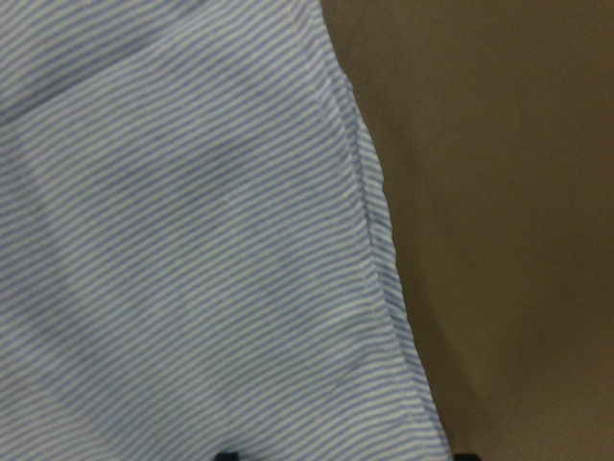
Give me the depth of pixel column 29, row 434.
13.2 cm
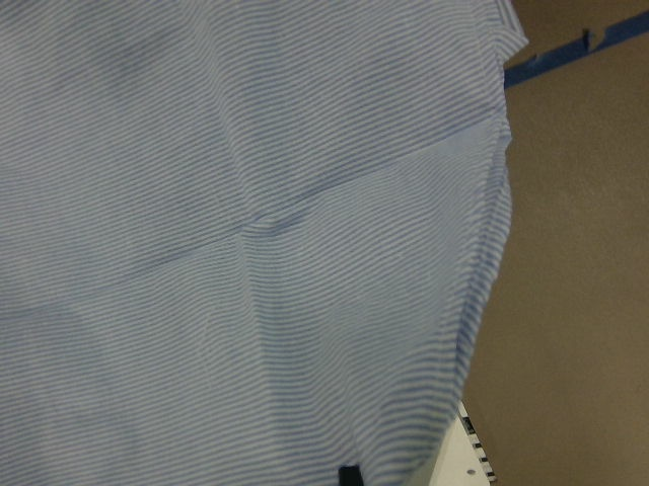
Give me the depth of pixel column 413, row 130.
23.8 cm
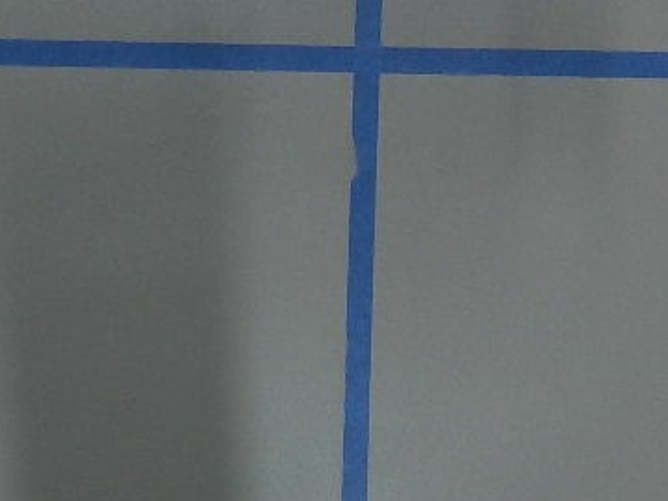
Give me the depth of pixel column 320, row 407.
34.0 cm
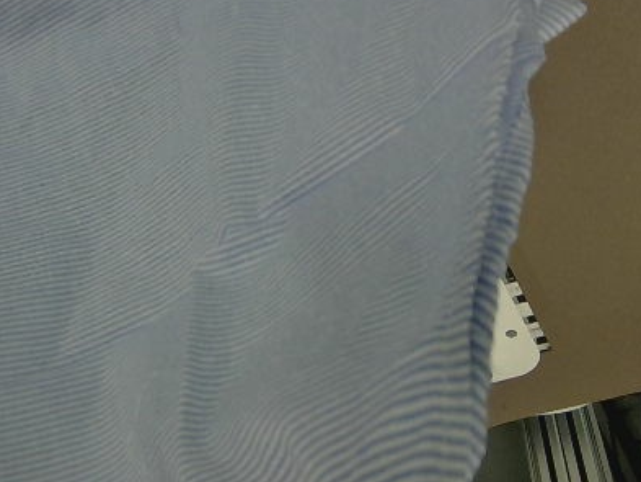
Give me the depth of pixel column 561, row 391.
52.0 cm
